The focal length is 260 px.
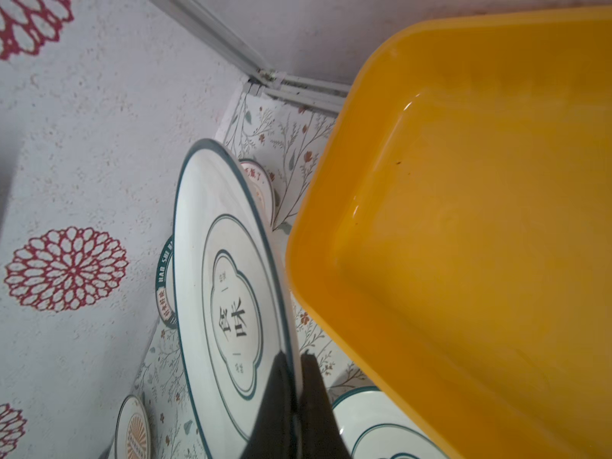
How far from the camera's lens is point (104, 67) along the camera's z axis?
372 mm

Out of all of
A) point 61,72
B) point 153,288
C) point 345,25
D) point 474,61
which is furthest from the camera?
point 153,288

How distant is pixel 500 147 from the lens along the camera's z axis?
0.715 ft

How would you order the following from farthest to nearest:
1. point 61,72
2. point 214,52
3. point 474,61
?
point 214,52, point 61,72, point 474,61

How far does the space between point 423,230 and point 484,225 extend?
1.85 inches

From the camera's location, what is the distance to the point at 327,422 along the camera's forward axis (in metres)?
0.064

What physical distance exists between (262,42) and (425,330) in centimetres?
45.3

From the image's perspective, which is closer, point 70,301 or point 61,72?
point 61,72

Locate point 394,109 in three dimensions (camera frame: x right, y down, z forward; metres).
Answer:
(0.089, -0.114, 0.262)

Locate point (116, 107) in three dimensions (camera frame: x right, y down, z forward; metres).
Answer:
(-0.310, -0.187, 0.402)

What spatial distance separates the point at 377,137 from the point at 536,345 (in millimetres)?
206

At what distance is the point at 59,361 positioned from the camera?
0.513 m

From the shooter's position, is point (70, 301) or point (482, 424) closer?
point (482, 424)

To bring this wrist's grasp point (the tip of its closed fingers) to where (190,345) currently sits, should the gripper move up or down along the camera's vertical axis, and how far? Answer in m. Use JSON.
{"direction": "down", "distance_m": 0.037}

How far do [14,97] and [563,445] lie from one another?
65.0 centimetres

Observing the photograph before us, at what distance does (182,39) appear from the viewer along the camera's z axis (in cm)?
42.1

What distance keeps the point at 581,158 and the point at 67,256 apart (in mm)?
683

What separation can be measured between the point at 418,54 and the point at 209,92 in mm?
404

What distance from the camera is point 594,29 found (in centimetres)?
15.0

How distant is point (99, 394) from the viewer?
607 millimetres

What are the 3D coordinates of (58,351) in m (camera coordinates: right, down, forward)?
(-0.501, 0.230, 0.505)

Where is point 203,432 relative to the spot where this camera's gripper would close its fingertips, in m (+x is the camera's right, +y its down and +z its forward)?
(-0.065, 0.080, 0.078)

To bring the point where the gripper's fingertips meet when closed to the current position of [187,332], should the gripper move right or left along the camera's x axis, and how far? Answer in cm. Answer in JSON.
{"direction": "left", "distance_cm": 9.1}

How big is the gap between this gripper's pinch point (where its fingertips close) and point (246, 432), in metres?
0.088

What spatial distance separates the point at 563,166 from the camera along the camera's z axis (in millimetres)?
195

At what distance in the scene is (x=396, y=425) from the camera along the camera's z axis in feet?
0.802

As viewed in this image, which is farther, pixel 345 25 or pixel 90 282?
pixel 90 282
